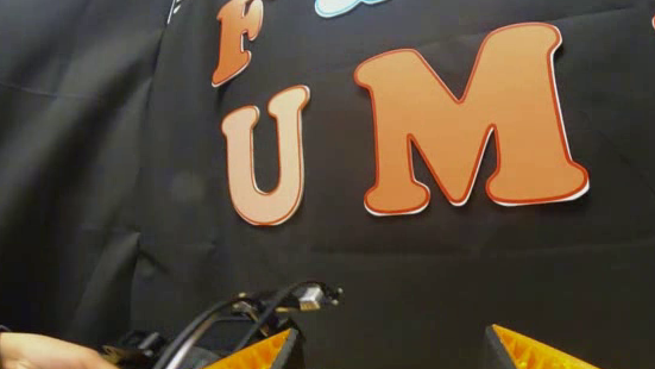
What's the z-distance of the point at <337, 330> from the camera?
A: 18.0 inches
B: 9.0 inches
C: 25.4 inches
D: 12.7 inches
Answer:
C
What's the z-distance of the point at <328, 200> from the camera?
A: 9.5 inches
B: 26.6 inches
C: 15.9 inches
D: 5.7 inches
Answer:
B
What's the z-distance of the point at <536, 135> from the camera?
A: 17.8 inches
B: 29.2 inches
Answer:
A
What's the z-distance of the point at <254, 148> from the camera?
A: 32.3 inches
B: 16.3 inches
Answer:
A
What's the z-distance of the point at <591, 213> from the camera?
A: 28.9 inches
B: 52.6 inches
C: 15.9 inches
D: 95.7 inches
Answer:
C
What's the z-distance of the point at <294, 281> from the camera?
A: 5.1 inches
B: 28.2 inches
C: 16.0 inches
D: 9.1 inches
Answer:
B
